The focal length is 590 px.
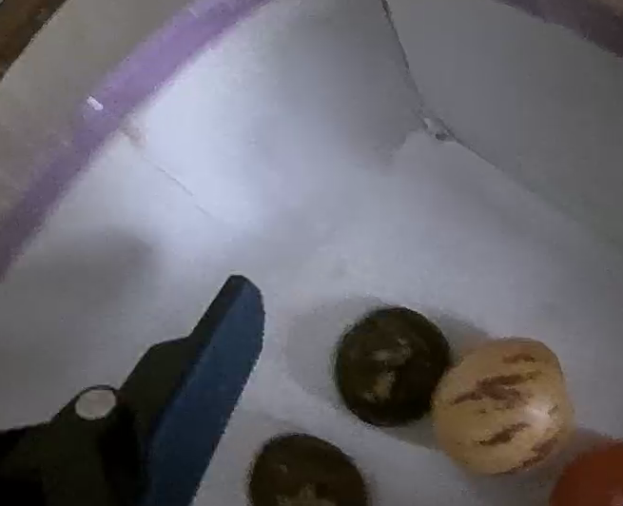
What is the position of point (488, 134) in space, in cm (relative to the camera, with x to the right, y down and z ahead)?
(6.2, -4.1, 19.8)

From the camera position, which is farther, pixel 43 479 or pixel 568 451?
pixel 568 451

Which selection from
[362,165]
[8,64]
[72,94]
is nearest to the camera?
[362,165]

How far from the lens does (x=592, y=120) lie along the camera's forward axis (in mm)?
140

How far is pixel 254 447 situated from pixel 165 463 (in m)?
0.143

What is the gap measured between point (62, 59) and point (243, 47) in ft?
3.448

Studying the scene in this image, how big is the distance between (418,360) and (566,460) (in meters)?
0.062

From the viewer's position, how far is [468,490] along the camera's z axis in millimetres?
189

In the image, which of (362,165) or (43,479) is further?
(362,165)

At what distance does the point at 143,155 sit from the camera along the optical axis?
16.0 centimetres

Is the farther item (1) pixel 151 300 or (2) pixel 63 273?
(1) pixel 151 300

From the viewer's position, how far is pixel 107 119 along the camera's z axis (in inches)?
5.76

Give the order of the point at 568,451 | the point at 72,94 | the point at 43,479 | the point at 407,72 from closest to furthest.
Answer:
the point at 43,479 < the point at 568,451 < the point at 407,72 < the point at 72,94

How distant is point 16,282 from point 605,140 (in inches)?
6.70

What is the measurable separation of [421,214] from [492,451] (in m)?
0.097

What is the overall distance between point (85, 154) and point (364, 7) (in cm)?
9.1

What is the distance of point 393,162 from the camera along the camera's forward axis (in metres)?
0.232

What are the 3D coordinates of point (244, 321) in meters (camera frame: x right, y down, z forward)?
(-0.013, 0.014, 0.117)

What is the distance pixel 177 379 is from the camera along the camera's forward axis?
0.310ft

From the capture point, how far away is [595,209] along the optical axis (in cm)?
18.2

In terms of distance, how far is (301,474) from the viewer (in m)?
0.188

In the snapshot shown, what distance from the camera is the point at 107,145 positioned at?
15.1 centimetres

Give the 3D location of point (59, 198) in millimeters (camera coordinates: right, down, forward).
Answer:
(-70, -12, 151)
